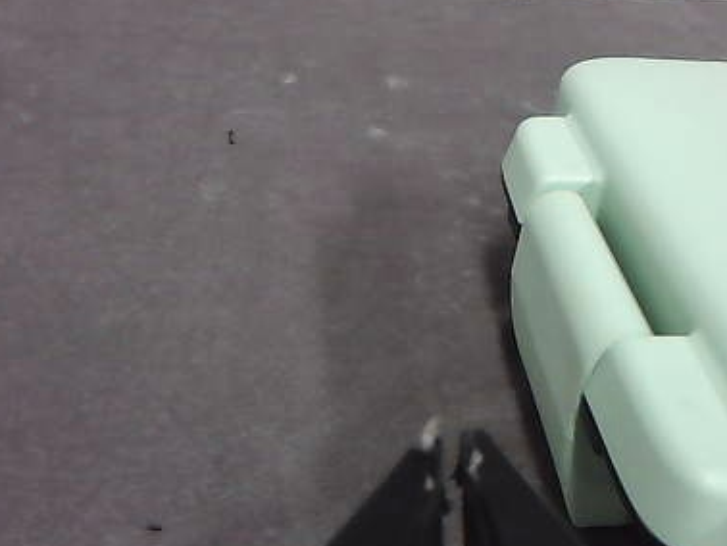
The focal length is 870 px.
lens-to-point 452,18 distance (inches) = 25
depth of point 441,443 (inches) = 11
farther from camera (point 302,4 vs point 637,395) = point 302,4
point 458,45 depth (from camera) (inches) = 23
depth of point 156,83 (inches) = 20
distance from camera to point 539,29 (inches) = 24
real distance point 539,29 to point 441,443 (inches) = 17
